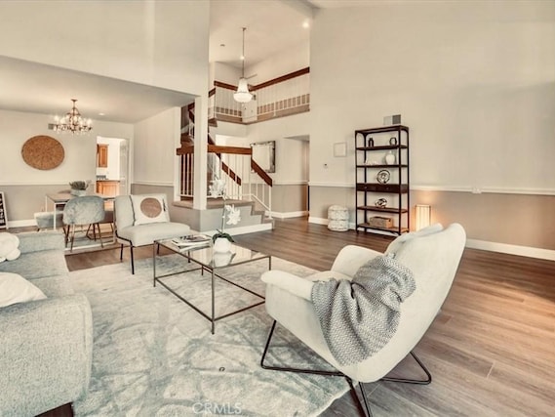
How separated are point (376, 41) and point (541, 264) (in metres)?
4.59

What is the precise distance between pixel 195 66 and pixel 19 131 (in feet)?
14.2

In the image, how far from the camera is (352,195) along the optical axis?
6.41 metres

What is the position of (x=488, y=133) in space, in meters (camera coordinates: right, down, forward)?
(3.14, -1.12, 4.55)

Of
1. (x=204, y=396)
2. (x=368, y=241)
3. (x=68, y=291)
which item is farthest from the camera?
(x=368, y=241)

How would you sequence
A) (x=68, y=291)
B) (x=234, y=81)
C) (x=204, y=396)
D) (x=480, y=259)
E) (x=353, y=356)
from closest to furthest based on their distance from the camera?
1. (x=353, y=356)
2. (x=204, y=396)
3. (x=68, y=291)
4. (x=480, y=259)
5. (x=234, y=81)

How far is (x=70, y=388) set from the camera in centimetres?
126

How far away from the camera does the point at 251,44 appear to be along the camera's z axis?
27.4 feet

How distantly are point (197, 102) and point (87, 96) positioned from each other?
5.85 ft

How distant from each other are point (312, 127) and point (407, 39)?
2.45 m

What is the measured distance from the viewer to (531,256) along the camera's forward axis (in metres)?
4.26

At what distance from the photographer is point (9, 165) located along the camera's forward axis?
6.39 meters

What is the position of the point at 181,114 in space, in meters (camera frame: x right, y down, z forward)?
(-1.92, -1.88, 6.21)

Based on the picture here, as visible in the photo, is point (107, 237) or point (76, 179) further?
point (76, 179)

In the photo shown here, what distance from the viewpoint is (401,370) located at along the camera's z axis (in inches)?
70.2

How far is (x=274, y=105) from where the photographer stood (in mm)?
8673

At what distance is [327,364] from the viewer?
180cm

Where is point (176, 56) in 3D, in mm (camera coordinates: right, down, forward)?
(-1547, -2322, 4721)

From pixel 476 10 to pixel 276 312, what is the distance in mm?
5532

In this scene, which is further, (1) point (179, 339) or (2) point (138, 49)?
(2) point (138, 49)

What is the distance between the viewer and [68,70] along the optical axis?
12.6 feet

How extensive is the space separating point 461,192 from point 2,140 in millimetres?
8671

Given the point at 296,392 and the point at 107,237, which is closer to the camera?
the point at 296,392
